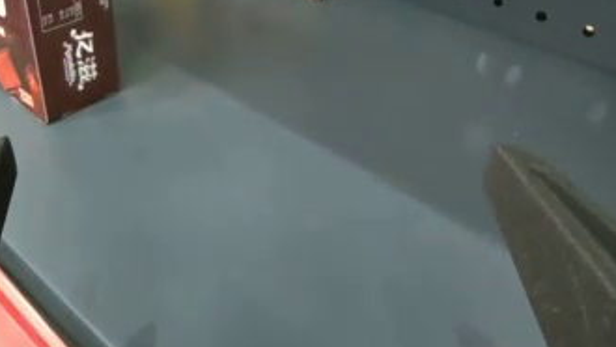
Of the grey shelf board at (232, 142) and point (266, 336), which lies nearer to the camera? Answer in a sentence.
Point (266, 336) is nearer.

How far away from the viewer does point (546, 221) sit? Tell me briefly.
11.0 cm.

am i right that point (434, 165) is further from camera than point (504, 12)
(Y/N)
N

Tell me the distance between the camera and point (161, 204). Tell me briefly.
Roughly 25.3 cm from the viewpoint.

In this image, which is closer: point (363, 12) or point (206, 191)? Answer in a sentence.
That's point (206, 191).

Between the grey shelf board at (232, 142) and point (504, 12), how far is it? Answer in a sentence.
My estimate is 20.1 cm.

